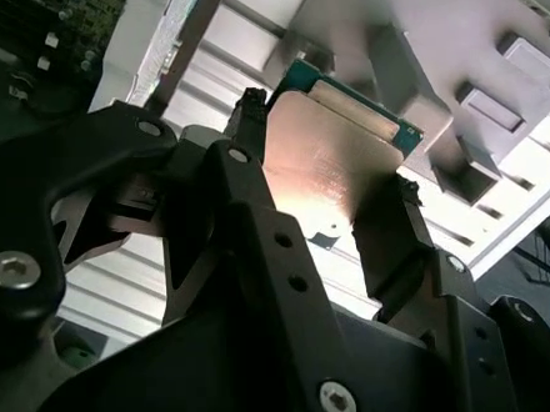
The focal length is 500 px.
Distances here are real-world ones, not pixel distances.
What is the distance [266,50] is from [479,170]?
20.4 cm

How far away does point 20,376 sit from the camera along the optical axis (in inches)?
2.50

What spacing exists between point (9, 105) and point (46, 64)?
0.05m

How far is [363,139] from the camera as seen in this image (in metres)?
0.14

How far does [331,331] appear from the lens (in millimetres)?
73

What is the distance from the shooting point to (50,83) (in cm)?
37.7

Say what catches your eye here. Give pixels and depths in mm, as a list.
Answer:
- cpu (330,165): 146 mm

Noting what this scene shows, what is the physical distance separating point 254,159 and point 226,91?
12.38 inches

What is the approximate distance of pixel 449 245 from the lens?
492mm

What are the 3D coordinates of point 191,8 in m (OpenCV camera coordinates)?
(-0.058, -0.138, 0.342)

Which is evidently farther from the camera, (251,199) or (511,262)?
(511,262)

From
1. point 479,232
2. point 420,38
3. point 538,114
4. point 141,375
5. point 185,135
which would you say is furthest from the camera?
point 479,232

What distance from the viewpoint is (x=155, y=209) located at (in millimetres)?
106

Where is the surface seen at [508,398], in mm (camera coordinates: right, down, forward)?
(38, 31, 79)

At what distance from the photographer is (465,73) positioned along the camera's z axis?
383mm

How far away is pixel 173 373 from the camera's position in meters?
0.07

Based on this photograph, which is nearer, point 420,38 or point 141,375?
point 141,375

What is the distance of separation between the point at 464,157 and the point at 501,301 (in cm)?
34.2
